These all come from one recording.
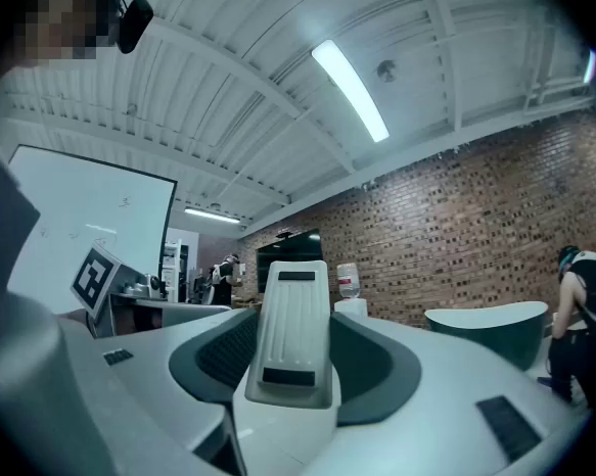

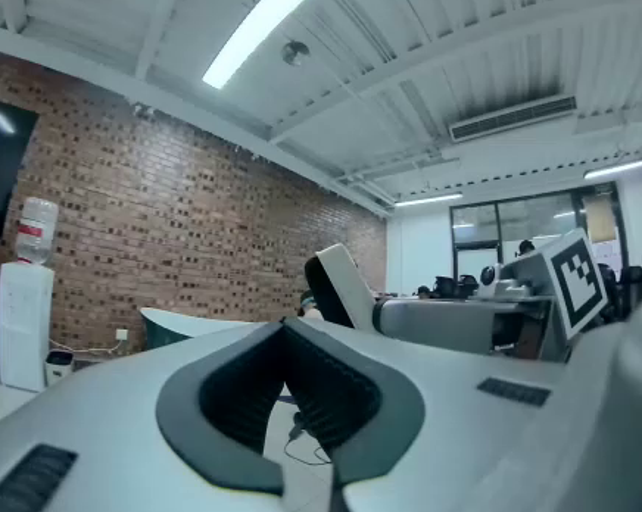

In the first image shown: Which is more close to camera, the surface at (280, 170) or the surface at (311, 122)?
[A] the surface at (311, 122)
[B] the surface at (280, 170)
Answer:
[A] the surface at (311, 122)
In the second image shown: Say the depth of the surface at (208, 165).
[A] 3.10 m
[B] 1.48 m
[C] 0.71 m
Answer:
[B] 1.48 m
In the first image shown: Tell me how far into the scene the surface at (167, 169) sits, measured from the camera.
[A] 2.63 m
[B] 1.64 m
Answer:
[B] 1.64 m
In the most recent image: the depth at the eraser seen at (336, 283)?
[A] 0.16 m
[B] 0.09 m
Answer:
[A] 0.16 m
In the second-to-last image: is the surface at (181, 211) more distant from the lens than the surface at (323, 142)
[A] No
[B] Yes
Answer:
[B] Yes
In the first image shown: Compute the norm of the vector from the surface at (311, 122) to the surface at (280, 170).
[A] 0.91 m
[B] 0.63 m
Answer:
[A] 0.91 m
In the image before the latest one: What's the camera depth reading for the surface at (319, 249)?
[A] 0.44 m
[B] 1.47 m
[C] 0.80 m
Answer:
[B] 1.47 m
